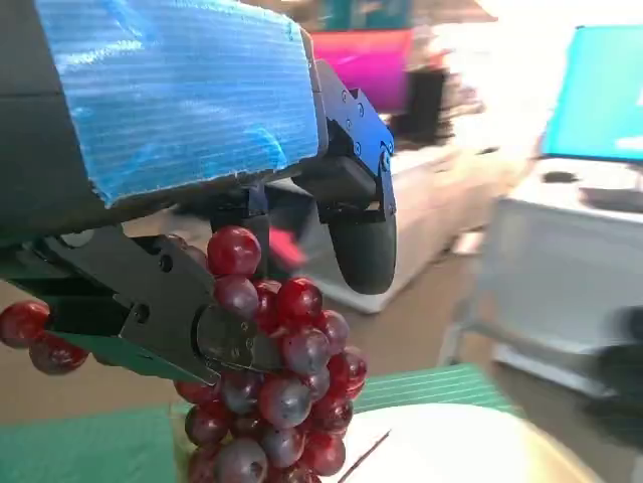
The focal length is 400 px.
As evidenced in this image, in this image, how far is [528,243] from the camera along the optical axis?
37.77 inches

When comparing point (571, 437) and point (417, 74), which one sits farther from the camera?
point (417, 74)

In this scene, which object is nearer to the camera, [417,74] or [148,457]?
[148,457]

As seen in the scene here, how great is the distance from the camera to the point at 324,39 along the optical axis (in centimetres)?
188.3

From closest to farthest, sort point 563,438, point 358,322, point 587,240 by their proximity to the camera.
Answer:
point 587,240, point 563,438, point 358,322

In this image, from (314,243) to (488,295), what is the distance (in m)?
1.249

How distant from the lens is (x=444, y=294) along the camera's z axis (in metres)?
2.254

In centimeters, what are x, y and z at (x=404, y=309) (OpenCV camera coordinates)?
(44.3, 34.4, 207.5)

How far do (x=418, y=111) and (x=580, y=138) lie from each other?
1.128 metres

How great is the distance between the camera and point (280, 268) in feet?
5.373

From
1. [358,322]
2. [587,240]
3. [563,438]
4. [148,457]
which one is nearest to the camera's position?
[148,457]

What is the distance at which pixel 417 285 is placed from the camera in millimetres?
2349

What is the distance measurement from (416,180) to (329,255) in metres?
0.609

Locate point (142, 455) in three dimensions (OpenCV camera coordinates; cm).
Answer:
(-15.8, 18.7, 34.6)

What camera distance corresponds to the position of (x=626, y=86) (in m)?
1.054

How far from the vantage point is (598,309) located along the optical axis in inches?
36.83

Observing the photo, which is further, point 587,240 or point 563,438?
point 563,438

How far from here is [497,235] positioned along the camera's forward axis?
0.988 meters

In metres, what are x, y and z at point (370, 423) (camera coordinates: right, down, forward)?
(0.041, 0.148, 0.325)

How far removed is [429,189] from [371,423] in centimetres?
205.3

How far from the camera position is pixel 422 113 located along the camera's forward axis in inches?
84.50

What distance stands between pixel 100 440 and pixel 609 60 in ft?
4.535

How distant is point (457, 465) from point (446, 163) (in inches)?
87.24
